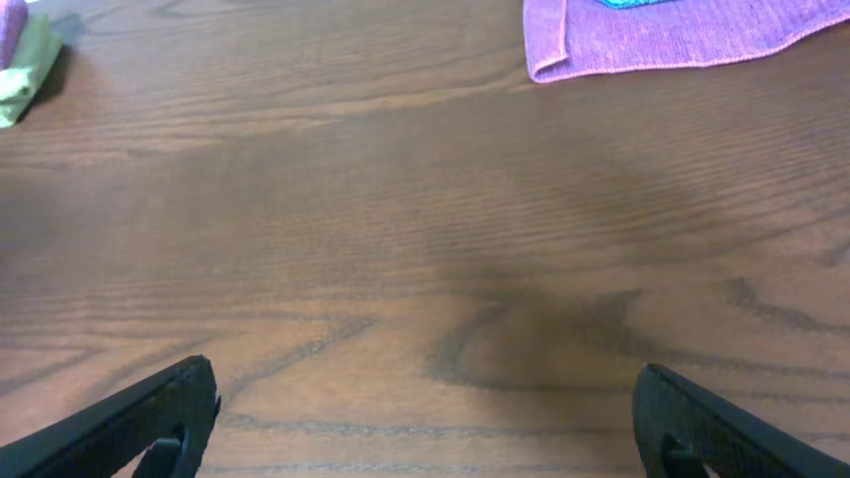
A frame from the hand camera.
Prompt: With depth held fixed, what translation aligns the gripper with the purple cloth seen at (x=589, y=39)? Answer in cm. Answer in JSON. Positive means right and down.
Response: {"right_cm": 13.5, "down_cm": -7.3}

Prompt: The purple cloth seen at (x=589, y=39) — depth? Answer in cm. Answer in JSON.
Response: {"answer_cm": 34.9}

